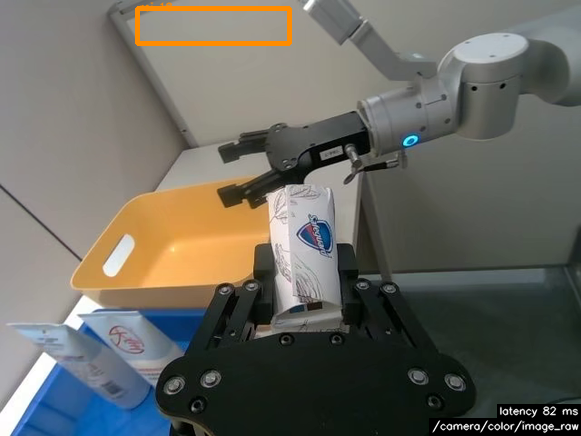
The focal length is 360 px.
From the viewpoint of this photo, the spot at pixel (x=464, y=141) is 86.8 centimetres away.
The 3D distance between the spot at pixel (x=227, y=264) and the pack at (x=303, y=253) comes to 46.7 centimetres.
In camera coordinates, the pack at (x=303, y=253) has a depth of 15.4 centimetres.
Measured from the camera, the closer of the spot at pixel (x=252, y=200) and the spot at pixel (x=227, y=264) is the spot at pixel (x=252, y=200).
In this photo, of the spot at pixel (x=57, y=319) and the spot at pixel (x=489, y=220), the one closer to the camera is the spot at pixel (x=57, y=319).
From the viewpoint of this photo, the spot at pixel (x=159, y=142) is 92.9 centimetres away.
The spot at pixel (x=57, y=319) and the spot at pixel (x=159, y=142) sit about 48.9 centimetres from each other.
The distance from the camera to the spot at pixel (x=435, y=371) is 10.2 centimetres.
